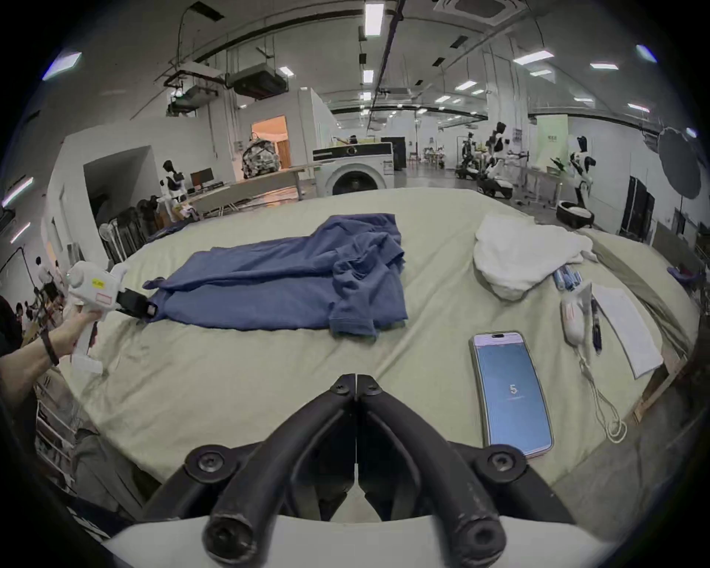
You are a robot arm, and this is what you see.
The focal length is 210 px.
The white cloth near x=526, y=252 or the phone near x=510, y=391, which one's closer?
phone
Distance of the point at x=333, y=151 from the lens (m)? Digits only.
1.306
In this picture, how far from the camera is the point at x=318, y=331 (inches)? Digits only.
10.7
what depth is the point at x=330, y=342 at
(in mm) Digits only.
254
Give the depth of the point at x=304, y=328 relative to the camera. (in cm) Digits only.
27.8
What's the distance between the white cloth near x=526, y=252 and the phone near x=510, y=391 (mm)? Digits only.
299
